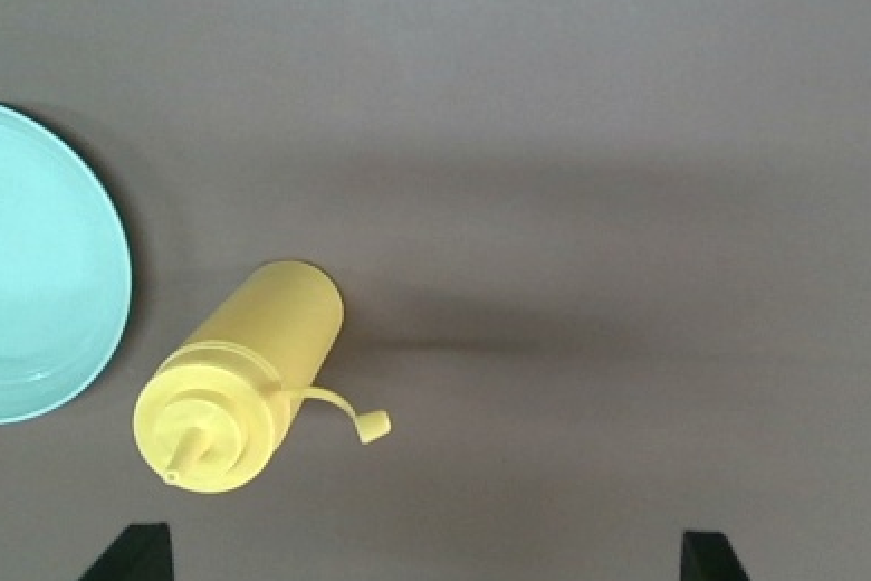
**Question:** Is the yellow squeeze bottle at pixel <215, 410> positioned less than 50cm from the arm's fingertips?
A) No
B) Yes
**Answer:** B) Yes

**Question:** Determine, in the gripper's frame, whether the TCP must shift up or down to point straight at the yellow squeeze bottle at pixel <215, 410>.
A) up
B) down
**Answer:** B) down

